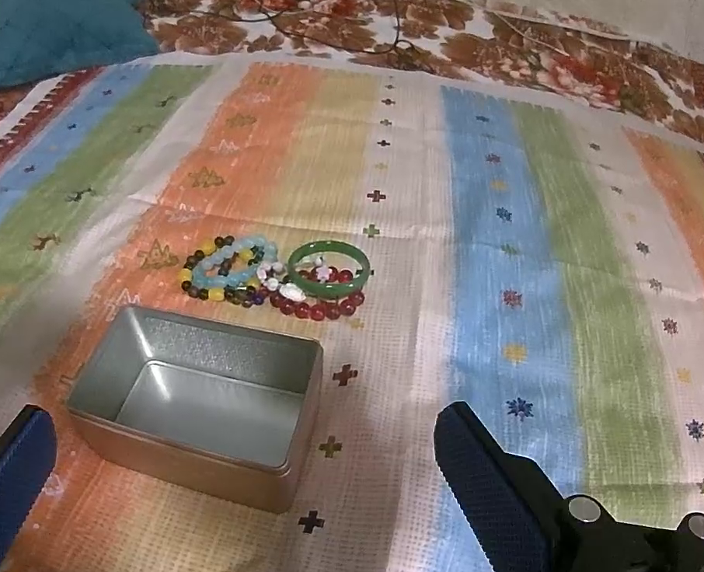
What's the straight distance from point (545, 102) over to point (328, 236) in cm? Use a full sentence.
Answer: The straight-line distance between point (545, 102) and point (328, 236) is 53.6 centimeters.
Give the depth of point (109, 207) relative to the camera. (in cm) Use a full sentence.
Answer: From where the picture was taken, point (109, 207) is about 47.0 centimeters away.
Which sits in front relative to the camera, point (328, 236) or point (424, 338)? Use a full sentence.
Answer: Of the two, point (328, 236) and point (424, 338), the one nearest the camera is point (424, 338).
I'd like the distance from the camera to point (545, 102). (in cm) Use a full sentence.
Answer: From the viewpoint of this photo, point (545, 102) is 74.6 centimeters away.
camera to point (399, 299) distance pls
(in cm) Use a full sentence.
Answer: The depth of point (399, 299) is 41.4 centimeters.
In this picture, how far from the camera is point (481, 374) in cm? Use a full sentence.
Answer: The depth of point (481, 374) is 36.8 centimeters.
